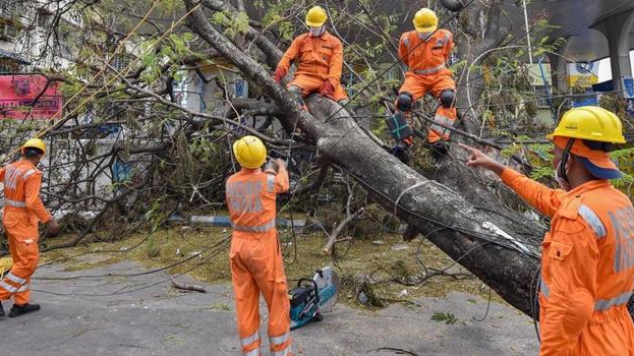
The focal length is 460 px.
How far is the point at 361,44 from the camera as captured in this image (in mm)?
8755

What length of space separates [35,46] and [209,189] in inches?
132

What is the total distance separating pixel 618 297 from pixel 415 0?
7.33m

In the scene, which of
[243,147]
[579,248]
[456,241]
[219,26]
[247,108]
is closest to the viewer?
[579,248]

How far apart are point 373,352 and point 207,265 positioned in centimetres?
333

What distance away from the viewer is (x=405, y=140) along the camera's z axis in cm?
420

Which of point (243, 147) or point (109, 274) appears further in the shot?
point (109, 274)

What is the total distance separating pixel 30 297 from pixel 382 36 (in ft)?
16.7

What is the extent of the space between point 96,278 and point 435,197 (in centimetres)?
479

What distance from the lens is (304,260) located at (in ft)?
20.9

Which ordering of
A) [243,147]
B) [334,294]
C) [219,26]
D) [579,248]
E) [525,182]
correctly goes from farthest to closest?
1. [219,26]
2. [334,294]
3. [243,147]
4. [525,182]
5. [579,248]

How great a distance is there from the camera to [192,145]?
5241 mm

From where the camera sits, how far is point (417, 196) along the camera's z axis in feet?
10.3

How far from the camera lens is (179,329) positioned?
417 centimetres

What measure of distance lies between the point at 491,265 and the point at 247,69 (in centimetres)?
303

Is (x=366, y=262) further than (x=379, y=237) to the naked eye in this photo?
No

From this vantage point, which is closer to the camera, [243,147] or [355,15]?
[243,147]

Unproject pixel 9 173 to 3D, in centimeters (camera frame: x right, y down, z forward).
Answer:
(-322, -5, 487)

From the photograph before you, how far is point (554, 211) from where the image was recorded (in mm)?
2178

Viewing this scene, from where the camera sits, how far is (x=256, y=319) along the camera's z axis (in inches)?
135

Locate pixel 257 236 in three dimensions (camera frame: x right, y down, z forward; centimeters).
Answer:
(-44, 44, 349)

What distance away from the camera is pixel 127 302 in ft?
16.3

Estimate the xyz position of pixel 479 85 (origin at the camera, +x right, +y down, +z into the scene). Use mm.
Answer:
(1962, -1110, 5598)
